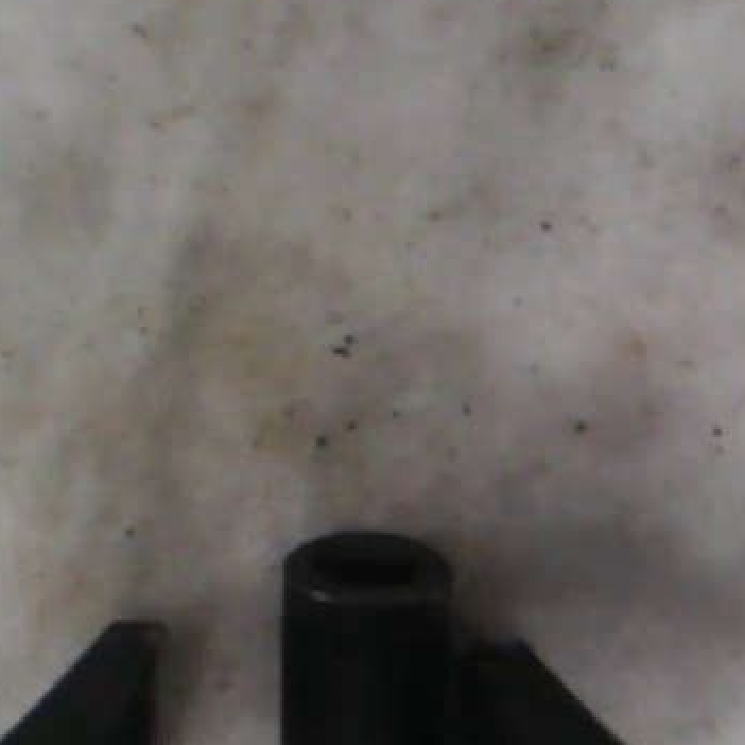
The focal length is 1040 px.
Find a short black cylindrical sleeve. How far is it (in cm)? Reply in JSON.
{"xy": [366, 712], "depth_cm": 10.7}
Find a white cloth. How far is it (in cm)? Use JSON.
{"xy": [251, 255], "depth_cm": 11.2}
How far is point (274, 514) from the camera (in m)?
0.118
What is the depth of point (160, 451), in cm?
11.8
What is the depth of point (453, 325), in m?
0.112
